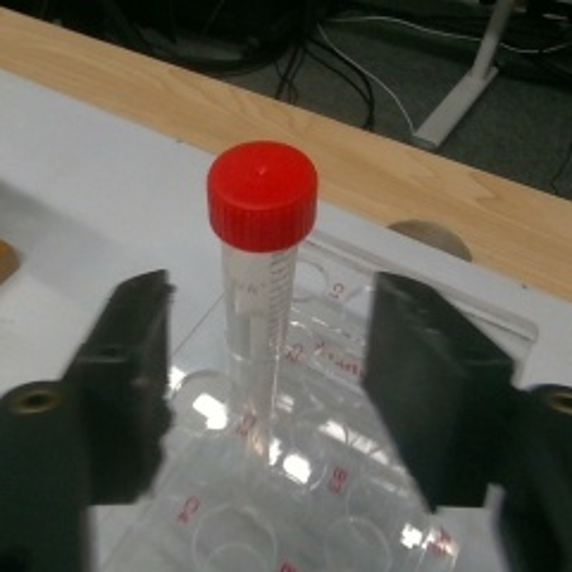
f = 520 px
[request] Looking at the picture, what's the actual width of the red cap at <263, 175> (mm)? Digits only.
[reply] 20
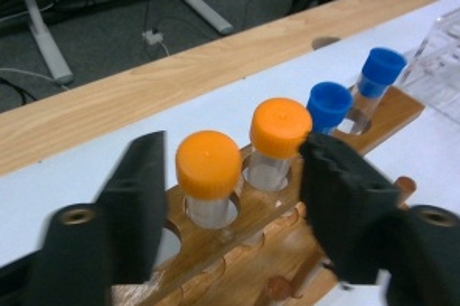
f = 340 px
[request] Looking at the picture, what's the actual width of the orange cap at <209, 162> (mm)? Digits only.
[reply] 20
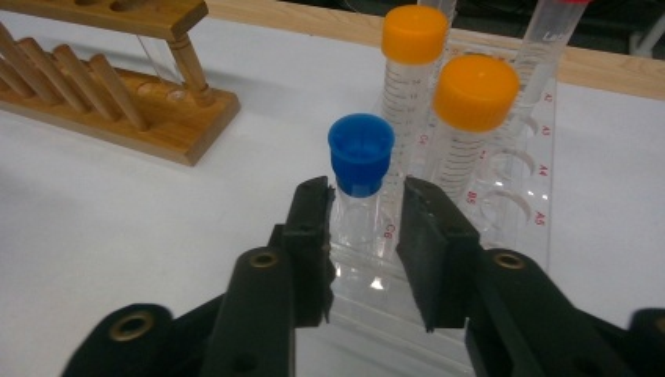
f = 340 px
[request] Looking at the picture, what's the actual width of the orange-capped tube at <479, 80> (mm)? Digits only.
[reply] 17
